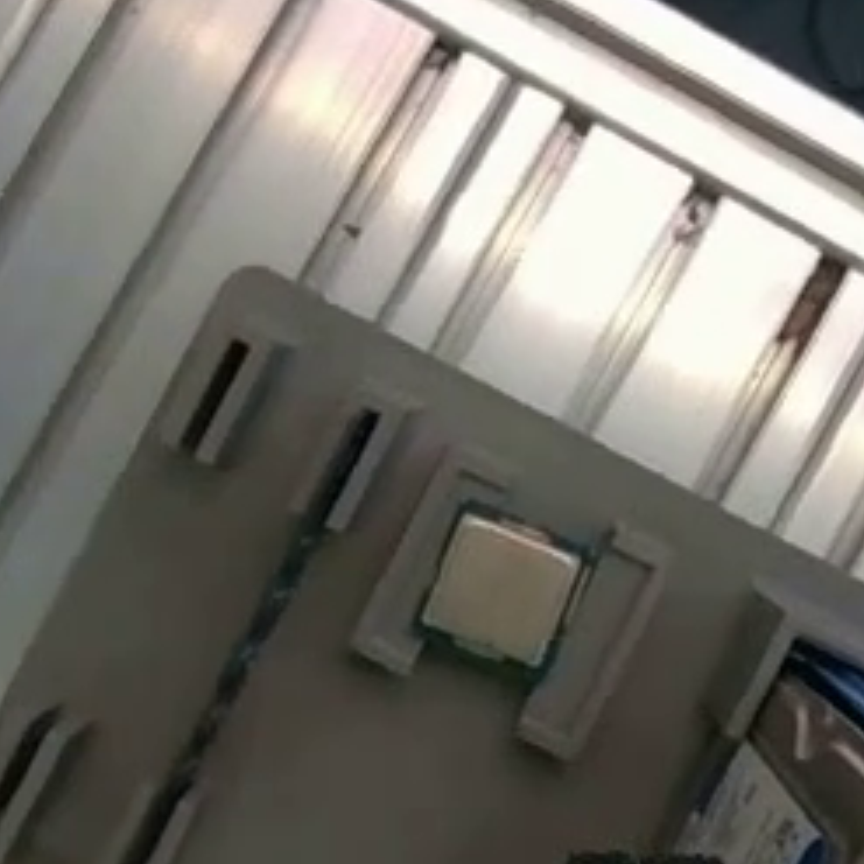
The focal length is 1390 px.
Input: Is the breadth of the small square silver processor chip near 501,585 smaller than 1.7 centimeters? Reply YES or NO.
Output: NO.
